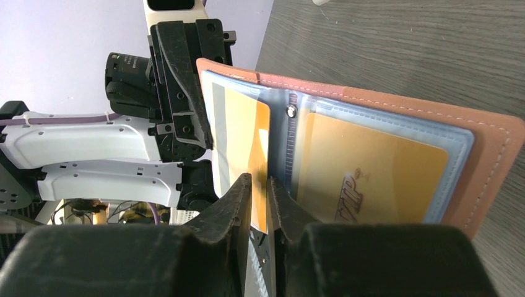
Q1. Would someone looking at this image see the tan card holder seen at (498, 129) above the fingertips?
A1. Yes.

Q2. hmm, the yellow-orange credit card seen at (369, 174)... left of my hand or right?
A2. Right.

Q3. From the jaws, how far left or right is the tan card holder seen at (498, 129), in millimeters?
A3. Right 72 millimeters.

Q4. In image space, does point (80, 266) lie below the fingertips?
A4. Yes.

